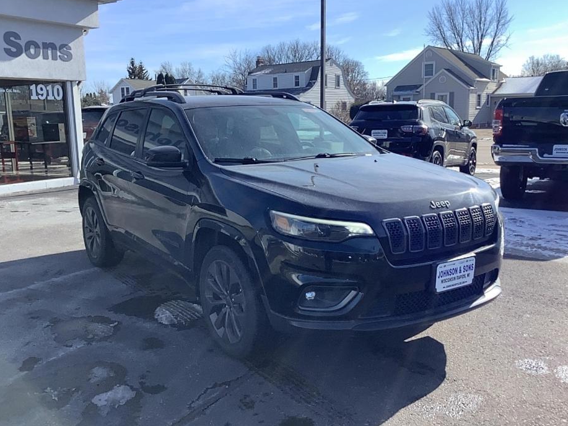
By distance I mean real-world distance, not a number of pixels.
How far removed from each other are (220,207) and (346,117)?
4701cm

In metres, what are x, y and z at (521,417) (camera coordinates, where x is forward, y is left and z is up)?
(3.02, -1.31, -1.13)

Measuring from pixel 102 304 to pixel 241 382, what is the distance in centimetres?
198

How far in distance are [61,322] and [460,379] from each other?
10.2 feet

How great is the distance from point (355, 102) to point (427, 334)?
54.3 metres

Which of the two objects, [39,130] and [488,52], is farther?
[488,52]

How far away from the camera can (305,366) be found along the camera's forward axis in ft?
12.0

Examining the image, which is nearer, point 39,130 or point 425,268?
point 425,268

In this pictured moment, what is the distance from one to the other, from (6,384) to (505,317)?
12.2ft

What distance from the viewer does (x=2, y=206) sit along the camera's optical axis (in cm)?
1021

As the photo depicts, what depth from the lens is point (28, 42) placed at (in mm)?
11724

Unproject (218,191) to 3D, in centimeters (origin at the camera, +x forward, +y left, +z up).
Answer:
(367, 44, 14)

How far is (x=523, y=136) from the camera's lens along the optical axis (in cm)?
813

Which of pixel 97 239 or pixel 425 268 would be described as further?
pixel 97 239

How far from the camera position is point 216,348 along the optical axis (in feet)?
12.8

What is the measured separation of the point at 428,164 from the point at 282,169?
1.35m

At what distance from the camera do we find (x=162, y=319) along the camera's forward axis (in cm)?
447

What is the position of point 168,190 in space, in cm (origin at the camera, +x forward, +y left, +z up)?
(426, 91, 18)

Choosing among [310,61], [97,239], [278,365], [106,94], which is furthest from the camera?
[106,94]

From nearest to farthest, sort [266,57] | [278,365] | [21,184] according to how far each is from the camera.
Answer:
[278,365] < [21,184] < [266,57]

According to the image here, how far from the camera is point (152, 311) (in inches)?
184

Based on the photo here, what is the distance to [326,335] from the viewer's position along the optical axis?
10.2 feet

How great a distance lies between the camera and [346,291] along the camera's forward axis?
3096 millimetres
